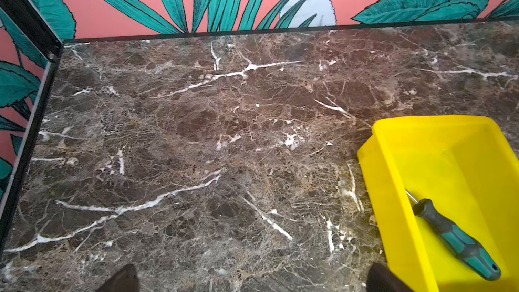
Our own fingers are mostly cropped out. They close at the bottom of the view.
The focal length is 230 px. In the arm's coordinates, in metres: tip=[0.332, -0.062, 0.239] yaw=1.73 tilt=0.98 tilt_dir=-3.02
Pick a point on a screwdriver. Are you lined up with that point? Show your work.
Screwdriver: pixel (467, 250)
Spot straight below the gripper: (239, 283)
Offset right in the image ≈ 0.280 m
Offset up in the image ≈ 0.030 m
Image right, in the arm's axes = (cos(yaw), sin(yaw)) = (cos(1.73), sin(1.73)) = (-0.159, 0.987)
Image up, in the arm's axes = (-sin(yaw), cos(yaw)) = (-0.987, -0.159)
Move = offset right × image right + offset up × image up = 0.280 × (-0.159, 0.987) + 0.030 × (-0.987, -0.159) = (-0.074, 0.272) m
New position = tip + move = (0.332, -0.062) + (-0.074, 0.272) = (0.258, 0.210) m
Distance to move = √((-0.074)² + 0.272²) = 0.282 m
Lined up (within 0.02 m)? 0.282 ≥ 0.02, so no
